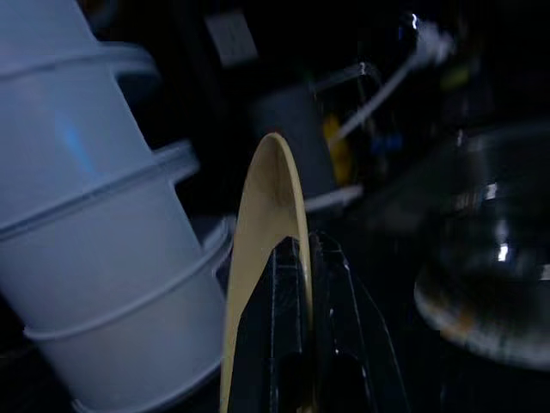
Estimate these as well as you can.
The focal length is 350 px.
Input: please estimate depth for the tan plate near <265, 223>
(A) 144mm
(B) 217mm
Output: (B) 217mm
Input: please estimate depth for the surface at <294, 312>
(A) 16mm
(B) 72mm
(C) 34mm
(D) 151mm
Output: (B) 72mm
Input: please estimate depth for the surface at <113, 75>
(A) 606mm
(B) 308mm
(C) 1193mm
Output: (B) 308mm
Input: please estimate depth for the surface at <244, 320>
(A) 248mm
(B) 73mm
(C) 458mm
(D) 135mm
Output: (B) 73mm
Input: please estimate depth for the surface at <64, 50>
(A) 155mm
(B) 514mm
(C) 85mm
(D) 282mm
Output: (D) 282mm
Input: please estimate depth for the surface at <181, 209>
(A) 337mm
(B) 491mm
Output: (A) 337mm
